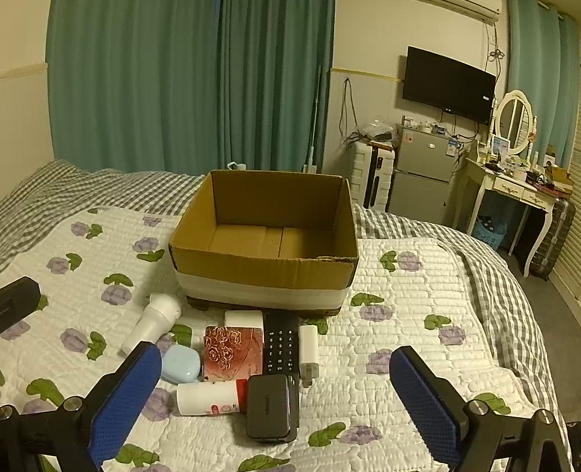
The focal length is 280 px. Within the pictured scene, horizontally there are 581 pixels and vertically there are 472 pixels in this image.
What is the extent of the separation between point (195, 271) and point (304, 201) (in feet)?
0.730

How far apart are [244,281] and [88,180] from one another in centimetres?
68.1

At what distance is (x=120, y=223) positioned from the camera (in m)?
0.490

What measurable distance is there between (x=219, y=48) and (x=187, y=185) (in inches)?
77.48

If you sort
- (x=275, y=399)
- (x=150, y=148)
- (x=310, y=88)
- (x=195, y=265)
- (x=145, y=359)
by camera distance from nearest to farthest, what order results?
(x=145, y=359) → (x=275, y=399) → (x=195, y=265) → (x=150, y=148) → (x=310, y=88)

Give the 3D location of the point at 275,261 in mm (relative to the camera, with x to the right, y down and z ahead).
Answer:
(-16, 27, 298)

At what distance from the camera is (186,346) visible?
315mm

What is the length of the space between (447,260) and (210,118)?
7.256ft

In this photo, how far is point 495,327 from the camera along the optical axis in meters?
0.324

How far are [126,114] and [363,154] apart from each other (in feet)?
4.662

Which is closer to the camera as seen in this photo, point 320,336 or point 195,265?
point 195,265

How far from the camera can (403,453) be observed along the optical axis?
162 mm

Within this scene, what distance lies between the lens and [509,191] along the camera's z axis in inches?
58.12

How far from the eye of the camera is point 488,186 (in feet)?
5.028

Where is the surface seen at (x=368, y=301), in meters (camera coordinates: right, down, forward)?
(0.115, 0.094, 0.396)

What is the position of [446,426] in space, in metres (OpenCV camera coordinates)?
(0.046, 0.052, 0.058)

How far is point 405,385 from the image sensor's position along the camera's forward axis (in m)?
0.088

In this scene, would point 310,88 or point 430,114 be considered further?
point 310,88

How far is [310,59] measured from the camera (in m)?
1.923

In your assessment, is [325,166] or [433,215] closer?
[433,215]

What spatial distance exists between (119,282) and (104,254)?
0.086m

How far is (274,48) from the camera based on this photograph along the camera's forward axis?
1.936m

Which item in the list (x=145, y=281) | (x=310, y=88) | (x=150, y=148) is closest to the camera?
(x=145, y=281)
